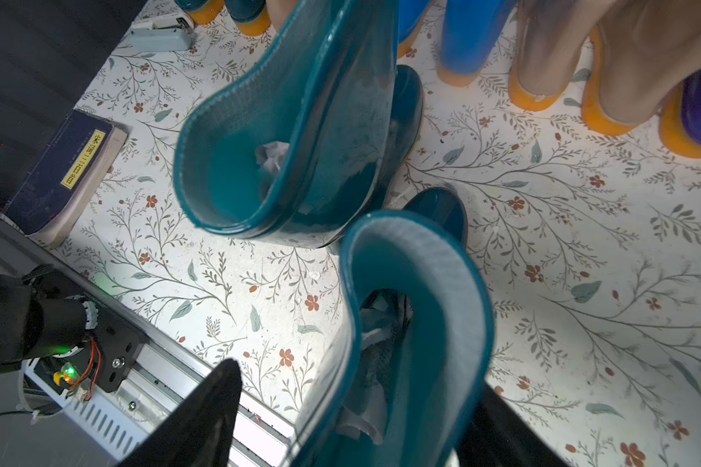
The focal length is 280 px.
Operator: How far should you strafe to line up with the beige boot located at [639, 64]? Round it.
Robot: 11 inches right or so.
Operator: gripper pushed 20 inches where it points... still short of the beige boot located at [639, 64]?
Robot: no
Operator: Tell me whether the hand should shift up or down, as the wrist camera sees it, to point at the beige boot located at [639, 64].
Robot: Up from the camera's view.
